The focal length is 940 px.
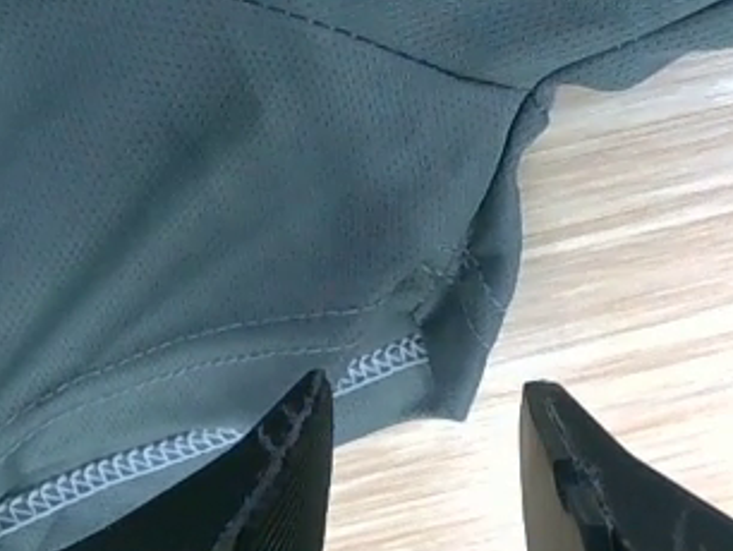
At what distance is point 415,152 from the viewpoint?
163 mm

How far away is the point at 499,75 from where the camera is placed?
0.16 meters

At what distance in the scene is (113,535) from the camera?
0.295 feet

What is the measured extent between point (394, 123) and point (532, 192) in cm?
2.9

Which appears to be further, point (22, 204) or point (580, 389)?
point (580, 389)

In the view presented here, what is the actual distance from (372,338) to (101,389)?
53 mm

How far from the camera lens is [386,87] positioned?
157 millimetres

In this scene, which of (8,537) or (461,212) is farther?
(8,537)

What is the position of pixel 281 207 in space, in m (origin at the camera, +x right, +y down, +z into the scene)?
(-0.015, -0.012, 0.169)

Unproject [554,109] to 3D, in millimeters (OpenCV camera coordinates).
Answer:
(33, -29, 161)

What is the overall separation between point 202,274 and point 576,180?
0.07 metres

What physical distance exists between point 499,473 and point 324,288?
0.06 metres

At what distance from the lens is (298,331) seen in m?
0.18

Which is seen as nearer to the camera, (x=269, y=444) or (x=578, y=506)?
(x=578, y=506)

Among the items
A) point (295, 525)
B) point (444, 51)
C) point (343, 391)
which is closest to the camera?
point (295, 525)

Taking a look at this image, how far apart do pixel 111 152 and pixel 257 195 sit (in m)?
0.03

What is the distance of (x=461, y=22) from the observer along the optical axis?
15.2 cm

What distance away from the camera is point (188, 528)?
0.09m

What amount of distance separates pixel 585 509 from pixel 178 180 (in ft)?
0.32

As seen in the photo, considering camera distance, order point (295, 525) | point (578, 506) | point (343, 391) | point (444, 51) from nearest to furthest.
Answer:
point (578, 506) → point (295, 525) → point (444, 51) → point (343, 391)

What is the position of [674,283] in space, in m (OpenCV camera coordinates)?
(0.061, 0.002, 0.182)

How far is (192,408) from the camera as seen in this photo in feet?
0.62

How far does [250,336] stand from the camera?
17.9cm
